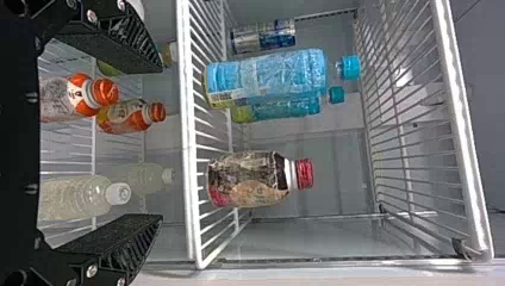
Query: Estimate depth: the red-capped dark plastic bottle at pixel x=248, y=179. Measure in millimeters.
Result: 306 millimeters.
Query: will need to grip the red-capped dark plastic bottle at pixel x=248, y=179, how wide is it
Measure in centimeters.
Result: 6.7 centimeters.
